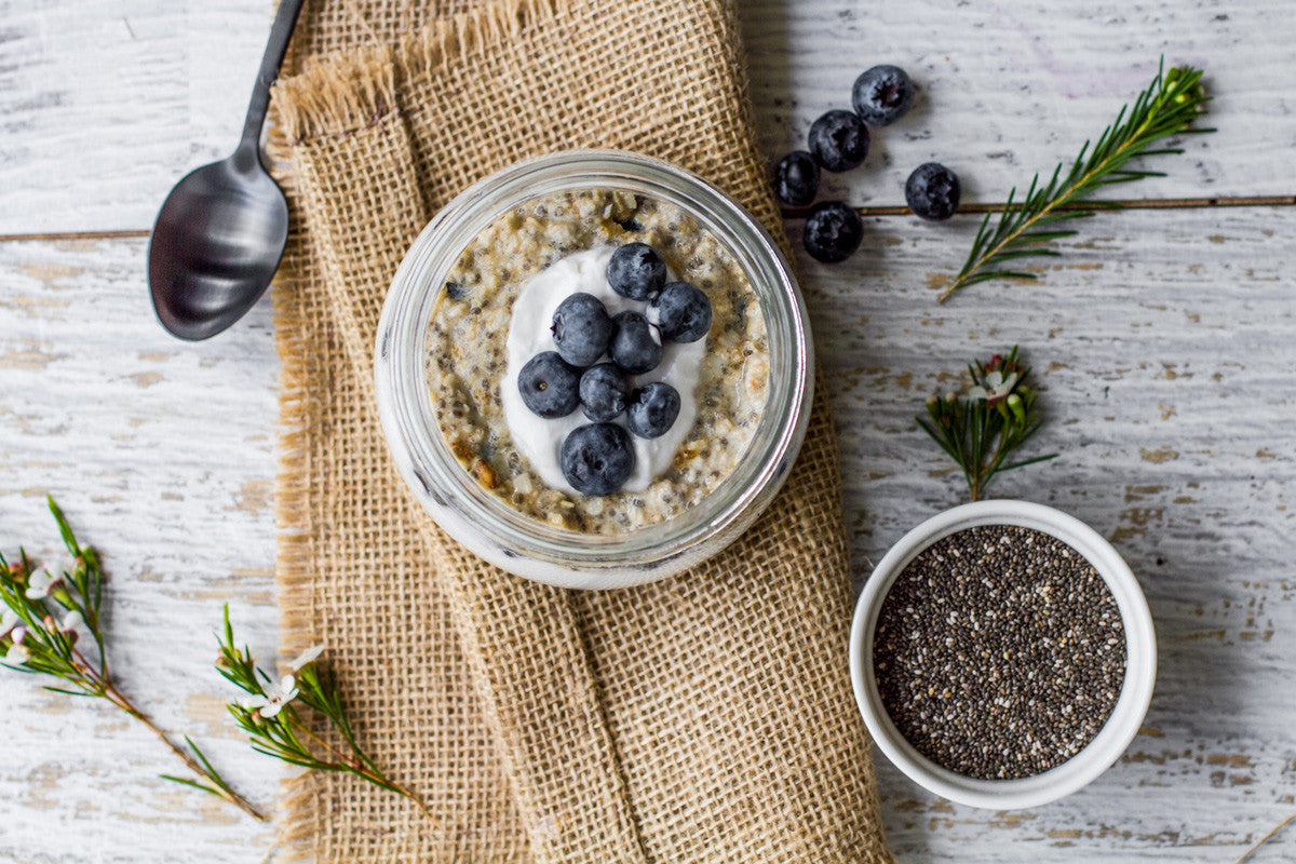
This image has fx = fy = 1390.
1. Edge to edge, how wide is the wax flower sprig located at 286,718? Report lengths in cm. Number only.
2.5
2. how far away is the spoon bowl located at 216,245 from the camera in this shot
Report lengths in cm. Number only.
34.5
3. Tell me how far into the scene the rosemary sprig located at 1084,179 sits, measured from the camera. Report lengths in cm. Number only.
34.8
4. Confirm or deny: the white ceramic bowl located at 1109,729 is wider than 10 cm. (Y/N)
N
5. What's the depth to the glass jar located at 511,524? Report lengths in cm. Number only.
29.2
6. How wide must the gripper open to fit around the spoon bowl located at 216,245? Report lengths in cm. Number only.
3.2
